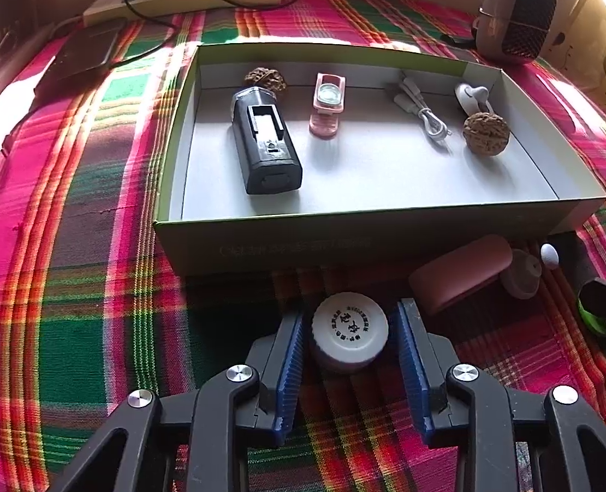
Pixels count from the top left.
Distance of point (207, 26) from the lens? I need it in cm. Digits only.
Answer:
28.5
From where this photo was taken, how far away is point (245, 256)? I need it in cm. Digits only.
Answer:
12.7
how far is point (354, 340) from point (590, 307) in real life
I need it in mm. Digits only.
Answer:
126
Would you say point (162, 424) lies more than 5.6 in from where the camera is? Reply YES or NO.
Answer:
NO
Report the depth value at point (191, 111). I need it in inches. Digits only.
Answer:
7.1
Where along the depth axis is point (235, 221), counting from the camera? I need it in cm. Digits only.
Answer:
10.9
